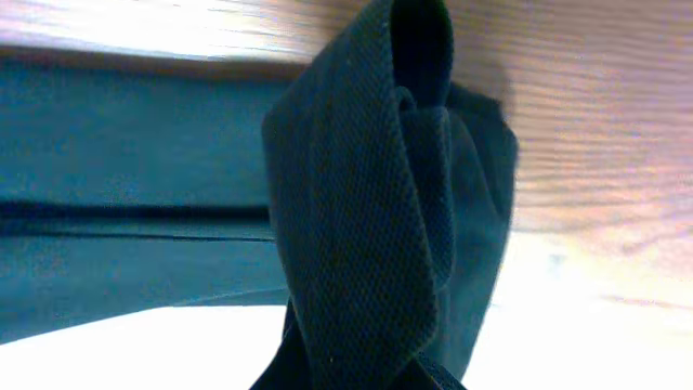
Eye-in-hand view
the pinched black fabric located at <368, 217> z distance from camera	68 millimeters
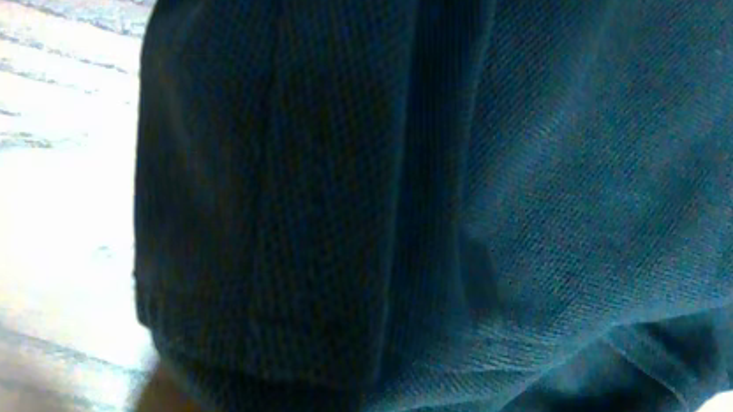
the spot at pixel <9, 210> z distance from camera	130 millimeters
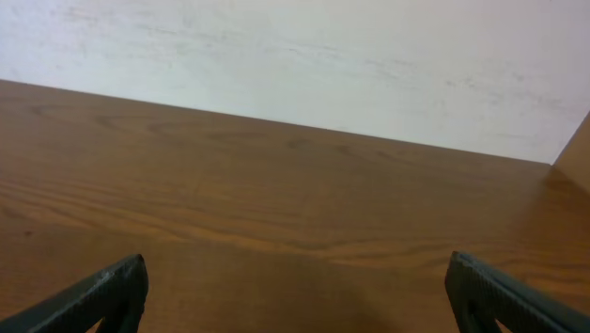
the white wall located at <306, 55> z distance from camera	534 millimeters
